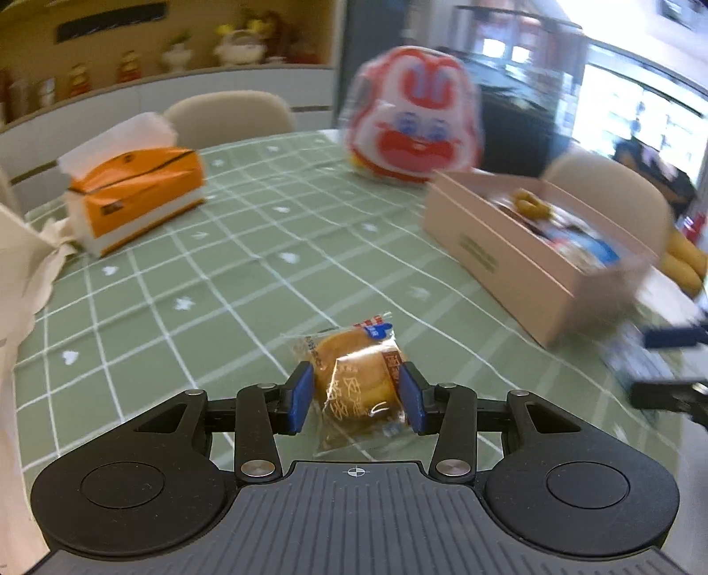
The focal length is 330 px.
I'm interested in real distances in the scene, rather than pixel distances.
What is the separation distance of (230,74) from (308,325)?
1.189 meters

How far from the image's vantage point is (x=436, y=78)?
15.16 inches

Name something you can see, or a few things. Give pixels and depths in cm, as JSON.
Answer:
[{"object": "wrapped cake", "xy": [358, 375], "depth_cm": 14.0}, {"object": "orange tissue pack", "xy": [133, 199], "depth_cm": 26.8}]

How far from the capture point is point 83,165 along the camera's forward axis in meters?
0.232

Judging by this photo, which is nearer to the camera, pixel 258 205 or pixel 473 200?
pixel 473 200

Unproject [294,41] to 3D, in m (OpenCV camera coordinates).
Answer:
(-0.280, -1.177, 1.214)

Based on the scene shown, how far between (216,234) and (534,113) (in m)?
2.070

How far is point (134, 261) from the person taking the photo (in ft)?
0.851

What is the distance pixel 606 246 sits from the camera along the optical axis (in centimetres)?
28.4

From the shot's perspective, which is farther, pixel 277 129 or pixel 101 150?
pixel 277 129

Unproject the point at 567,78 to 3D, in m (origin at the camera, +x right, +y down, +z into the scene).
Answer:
(1.434, -1.441, 1.528)

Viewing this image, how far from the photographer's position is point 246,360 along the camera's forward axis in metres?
0.191

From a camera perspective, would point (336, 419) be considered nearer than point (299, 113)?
Yes

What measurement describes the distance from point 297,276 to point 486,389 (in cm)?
16.5

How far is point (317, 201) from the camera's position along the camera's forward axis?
38.3 centimetres

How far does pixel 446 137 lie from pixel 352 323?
0.345 meters

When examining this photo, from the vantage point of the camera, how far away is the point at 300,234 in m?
0.317

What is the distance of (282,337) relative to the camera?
209 mm
